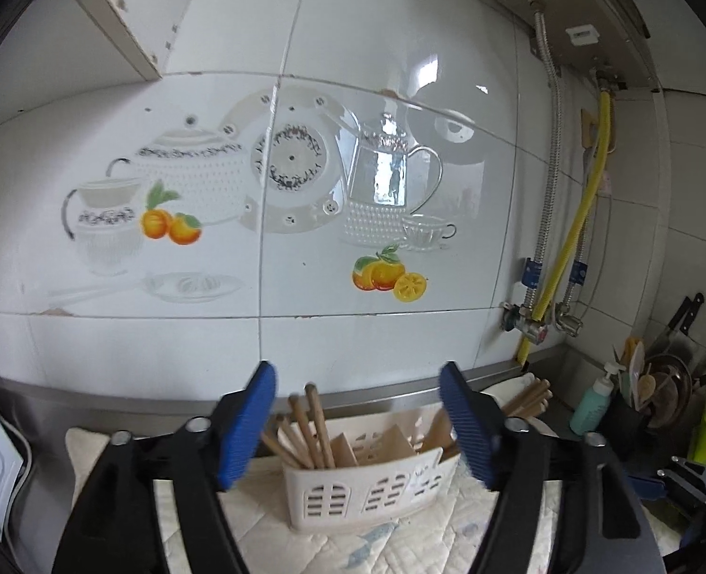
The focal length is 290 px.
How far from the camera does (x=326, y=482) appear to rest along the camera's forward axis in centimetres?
21.4

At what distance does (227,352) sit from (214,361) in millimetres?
19

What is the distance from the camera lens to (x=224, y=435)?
74mm

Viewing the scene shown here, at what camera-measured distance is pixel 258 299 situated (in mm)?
290

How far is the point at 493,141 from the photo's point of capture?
1.078 ft

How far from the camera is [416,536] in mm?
248

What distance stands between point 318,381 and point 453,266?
226 millimetres

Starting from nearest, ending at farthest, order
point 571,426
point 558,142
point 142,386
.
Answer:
point 142,386
point 558,142
point 571,426

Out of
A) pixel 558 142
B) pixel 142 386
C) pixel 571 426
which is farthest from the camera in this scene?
pixel 571 426

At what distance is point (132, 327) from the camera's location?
0.809 feet

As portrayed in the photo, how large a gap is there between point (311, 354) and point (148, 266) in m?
0.206

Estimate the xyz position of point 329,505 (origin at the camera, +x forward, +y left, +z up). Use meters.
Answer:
(0.229, 0.024, -0.215)

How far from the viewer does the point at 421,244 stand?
0.337m

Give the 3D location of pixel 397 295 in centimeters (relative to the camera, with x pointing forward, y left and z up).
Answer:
(34.7, -5.4, -1.0)

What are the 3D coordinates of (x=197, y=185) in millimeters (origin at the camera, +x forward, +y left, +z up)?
(234, 146, 95)

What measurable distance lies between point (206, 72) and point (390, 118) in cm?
20.0

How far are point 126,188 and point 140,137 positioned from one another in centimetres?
5.1

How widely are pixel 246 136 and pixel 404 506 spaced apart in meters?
0.432

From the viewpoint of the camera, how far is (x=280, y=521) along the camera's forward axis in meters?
0.254

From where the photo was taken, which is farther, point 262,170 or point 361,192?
point 361,192

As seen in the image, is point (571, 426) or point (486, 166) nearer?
point (486, 166)

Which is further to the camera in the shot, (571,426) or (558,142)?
(571,426)

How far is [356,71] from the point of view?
24.7cm
